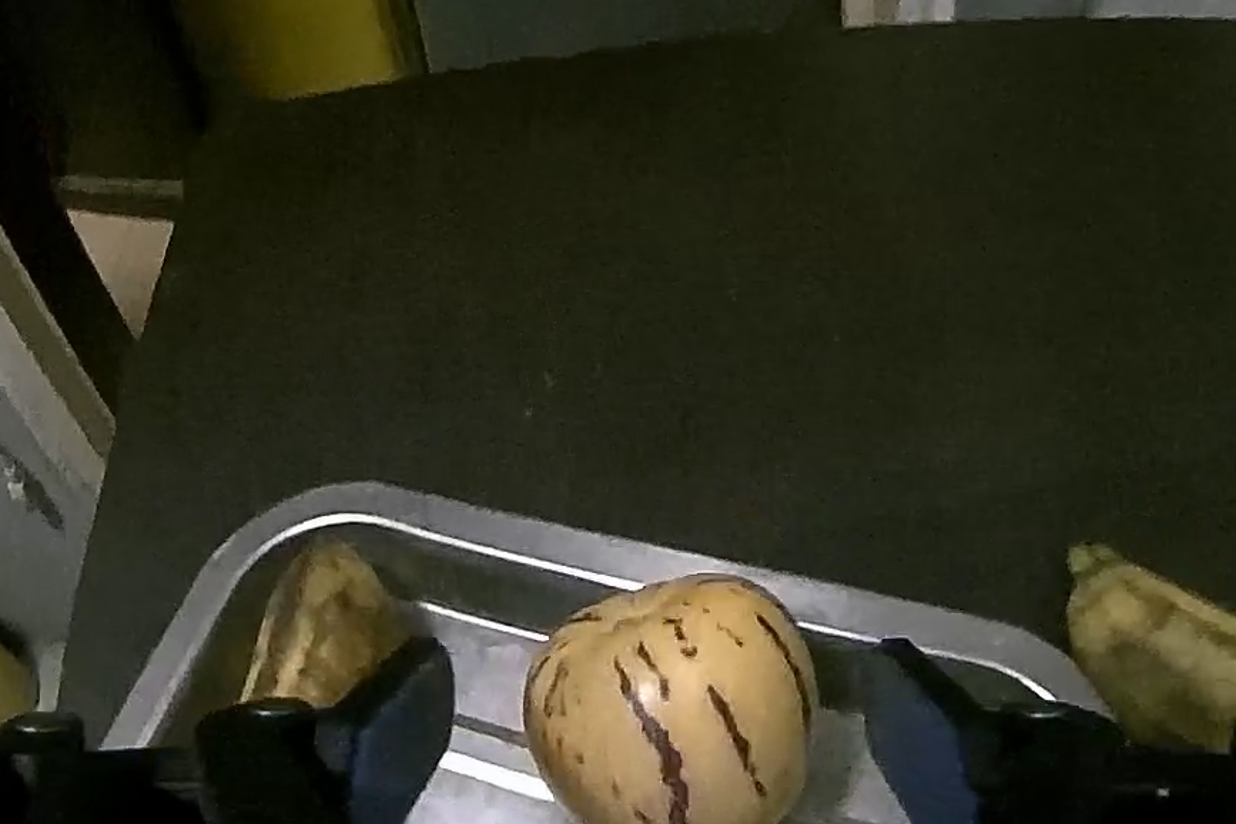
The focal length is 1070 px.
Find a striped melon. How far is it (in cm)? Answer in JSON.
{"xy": [669, 743], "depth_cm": 16.4}
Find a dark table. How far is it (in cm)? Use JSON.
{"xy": [861, 278], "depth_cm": 30.0}
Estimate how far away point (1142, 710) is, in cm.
19.1
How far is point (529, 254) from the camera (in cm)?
31.5
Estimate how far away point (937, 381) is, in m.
0.274
